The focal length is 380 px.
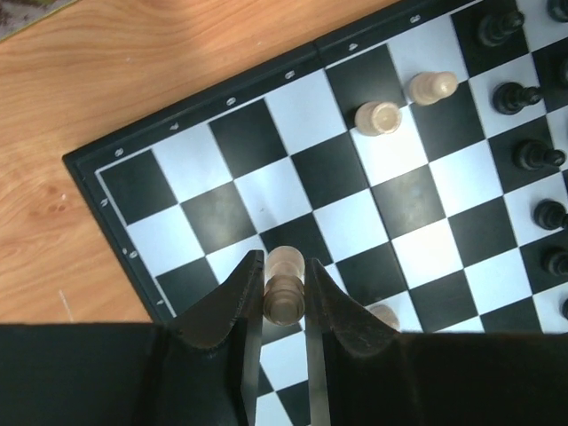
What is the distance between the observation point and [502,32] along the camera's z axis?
0.561ft

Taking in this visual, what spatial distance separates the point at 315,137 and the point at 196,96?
6.3 centimetres

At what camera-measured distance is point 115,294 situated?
23.3 centimetres

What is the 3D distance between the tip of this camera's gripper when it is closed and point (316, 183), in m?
0.06

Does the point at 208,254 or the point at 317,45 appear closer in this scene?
the point at 317,45

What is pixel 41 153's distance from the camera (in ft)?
0.70

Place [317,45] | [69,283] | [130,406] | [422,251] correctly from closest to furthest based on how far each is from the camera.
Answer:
1. [130,406]
2. [317,45]
3. [422,251]
4. [69,283]

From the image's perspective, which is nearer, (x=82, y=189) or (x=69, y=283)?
(x=82, y=189)

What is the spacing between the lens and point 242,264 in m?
0.13

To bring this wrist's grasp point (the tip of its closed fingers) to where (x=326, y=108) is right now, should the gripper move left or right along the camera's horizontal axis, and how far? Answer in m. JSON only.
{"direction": "right", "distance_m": 0.021}

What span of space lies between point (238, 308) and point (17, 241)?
0.657 ft

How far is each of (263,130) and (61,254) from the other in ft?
0.47

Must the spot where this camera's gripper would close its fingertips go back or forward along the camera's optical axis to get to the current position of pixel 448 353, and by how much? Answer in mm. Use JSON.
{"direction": "back", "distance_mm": 116}

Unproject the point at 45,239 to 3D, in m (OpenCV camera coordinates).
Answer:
(-0.141, 0.015, 0.225)

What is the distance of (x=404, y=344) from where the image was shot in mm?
33

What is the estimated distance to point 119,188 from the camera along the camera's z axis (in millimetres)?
201

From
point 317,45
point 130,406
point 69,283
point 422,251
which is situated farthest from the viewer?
point 69,283

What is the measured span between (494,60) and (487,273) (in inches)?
4.40

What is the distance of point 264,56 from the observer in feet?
0.66

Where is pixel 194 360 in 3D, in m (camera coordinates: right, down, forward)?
(-0.010, 0.017, 0.043)

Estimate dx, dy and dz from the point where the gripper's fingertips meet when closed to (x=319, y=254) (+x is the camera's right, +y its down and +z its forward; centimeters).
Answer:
(1.9, 0.2, 5.9)

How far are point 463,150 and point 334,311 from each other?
144 millimetres

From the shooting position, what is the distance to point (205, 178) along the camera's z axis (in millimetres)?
200

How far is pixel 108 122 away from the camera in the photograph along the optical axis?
209 mm

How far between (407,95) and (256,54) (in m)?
0.08

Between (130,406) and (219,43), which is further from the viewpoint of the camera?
(219,43)

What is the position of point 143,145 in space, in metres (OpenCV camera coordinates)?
(-0.072, -0.034, 0.196)
